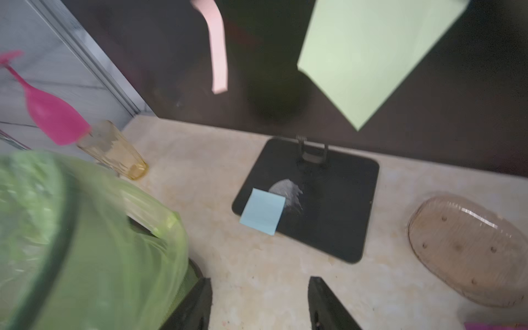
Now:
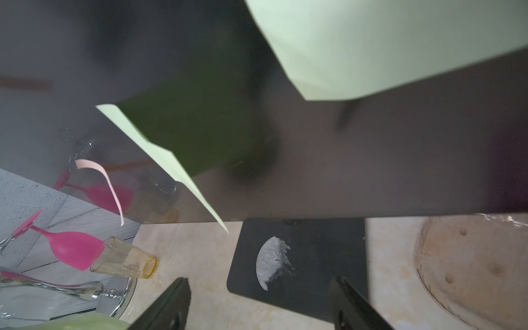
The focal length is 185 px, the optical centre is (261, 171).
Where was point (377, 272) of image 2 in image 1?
[373, 229]
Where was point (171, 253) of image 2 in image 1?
[166, 165]
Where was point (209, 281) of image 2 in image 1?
[210, 200]
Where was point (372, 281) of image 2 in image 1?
[368, 233]
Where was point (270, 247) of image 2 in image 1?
[282, 187]
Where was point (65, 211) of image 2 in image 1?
[39, 70]
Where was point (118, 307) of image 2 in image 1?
hidden
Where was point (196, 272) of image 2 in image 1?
[195, 188]
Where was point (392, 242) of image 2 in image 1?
[390, 212]
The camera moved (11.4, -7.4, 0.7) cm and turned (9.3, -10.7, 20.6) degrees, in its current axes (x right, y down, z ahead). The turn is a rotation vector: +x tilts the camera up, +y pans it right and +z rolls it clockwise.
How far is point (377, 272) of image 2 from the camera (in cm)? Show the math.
In image 1: (373, 229)
Lens distortion: small, but non-square pixels can throw off triangulation
Depth ≈ 25.3 cm
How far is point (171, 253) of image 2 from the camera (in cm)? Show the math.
In image 1: (166, 165)
Lens distortion: small, but non-square pixels can throw off triangulation
Depth ≈ 51.5 cm
